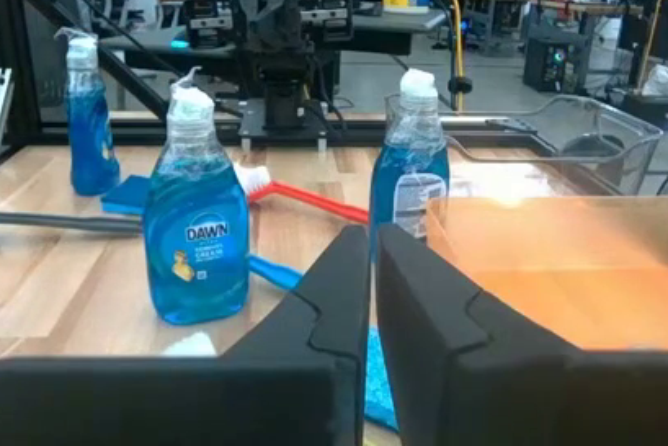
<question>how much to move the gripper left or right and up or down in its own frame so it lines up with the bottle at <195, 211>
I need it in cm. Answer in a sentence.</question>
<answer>The alignment correction needed for the bottle at <195, 211> in the gripper frame is 9.5 centimeters left and 10.1 centimeters down.</answer>
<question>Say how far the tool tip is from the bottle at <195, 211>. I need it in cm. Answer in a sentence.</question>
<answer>The gap from the gripper tips to the bottle at <195, 211> is around 25.9 centimeters.</answer>
